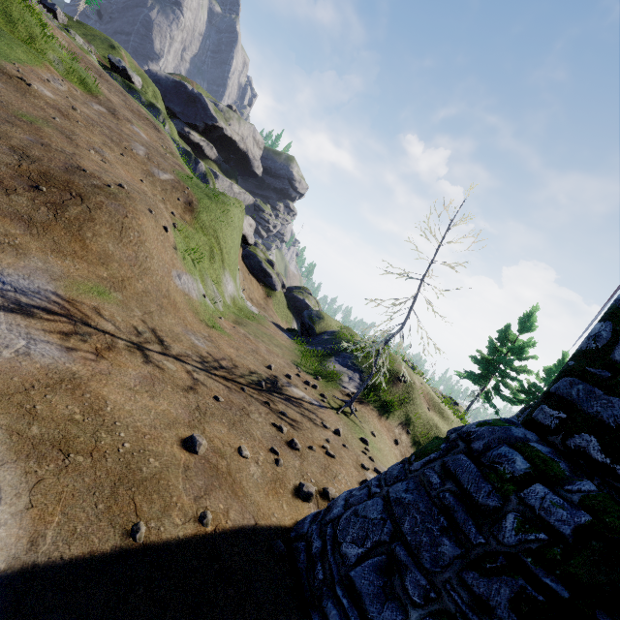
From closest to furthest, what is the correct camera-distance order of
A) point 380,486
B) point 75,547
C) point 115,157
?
1. point 75,547
2. point 380,486
3. point 115,157

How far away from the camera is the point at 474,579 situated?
293 cm

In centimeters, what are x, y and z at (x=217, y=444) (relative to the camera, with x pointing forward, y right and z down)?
(507, -151, 219)

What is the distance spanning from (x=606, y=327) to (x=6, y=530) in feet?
20.9

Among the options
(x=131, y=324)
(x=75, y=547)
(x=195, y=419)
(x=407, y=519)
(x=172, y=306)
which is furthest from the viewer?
(x=172, y=306)

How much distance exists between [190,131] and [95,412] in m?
66.0

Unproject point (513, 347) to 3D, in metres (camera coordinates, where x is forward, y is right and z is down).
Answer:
(26.11, 17.18, 3.14)

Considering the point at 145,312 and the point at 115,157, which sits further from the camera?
the point at 115,157

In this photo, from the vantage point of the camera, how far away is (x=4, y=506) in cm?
261

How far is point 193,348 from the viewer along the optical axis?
8.70 m

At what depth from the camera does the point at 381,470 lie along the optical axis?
8.10m

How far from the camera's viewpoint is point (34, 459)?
307 cm

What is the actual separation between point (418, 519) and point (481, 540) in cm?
61

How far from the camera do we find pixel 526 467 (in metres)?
3.29

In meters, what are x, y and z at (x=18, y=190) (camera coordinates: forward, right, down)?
(8.30, -7.79, -3.20)

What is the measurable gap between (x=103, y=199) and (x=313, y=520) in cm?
1108

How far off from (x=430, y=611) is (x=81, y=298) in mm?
7946

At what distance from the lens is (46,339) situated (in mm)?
4895

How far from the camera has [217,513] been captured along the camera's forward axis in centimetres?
373

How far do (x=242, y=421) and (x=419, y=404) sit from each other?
12260mm

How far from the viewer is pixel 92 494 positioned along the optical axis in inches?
122

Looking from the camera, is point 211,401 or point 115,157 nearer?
point 211,401

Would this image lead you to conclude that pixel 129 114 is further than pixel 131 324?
Yes
